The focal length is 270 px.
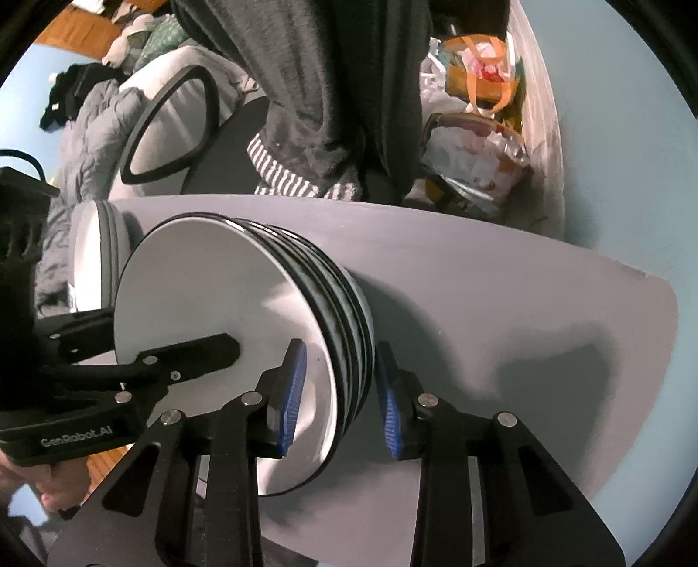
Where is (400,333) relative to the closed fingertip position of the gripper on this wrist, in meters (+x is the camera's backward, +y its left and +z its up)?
(-0.020, -0.034, 0.008)

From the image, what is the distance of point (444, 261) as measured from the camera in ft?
0.452

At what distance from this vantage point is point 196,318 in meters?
0.131

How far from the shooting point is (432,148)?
515 millimetres

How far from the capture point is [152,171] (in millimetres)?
437

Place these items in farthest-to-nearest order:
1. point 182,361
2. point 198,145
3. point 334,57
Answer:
point 198,145 → point 334,57 → point 182,361

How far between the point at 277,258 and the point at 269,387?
43 millimetres

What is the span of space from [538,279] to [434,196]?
0.515 metres

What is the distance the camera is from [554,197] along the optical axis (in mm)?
348

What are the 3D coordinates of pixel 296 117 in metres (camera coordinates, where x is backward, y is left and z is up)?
(-0.349, 0.064, 0.250)

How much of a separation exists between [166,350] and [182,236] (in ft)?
0.163

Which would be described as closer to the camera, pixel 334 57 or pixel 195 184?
pixel 334 57

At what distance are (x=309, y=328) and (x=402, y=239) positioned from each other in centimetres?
7.1

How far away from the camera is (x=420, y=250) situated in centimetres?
14.2

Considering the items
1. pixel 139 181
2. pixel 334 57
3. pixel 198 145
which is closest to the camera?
pixel 334 57

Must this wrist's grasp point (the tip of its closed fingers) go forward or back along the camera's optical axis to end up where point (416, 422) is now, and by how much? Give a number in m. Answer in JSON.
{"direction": "back", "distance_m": 0.061}

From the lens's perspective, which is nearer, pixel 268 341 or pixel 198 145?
pixel 268 341

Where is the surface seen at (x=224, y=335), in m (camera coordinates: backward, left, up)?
(-0.131, 0.060, -0.027)

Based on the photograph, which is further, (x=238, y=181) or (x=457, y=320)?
(x=238, y=181)

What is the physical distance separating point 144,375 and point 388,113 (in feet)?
0.522

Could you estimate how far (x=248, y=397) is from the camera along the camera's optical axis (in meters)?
0.076

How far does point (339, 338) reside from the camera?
7.5 centimetres

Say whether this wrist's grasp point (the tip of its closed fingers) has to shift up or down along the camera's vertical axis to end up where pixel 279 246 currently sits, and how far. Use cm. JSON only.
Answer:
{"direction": "up", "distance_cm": 4.8}

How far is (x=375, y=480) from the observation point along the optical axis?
0.163 meters

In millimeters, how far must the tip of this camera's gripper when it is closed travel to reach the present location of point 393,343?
37

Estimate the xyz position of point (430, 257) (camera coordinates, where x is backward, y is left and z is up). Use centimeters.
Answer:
(-14.0, -5.0, 1.4)

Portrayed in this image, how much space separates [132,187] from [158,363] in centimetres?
92.2
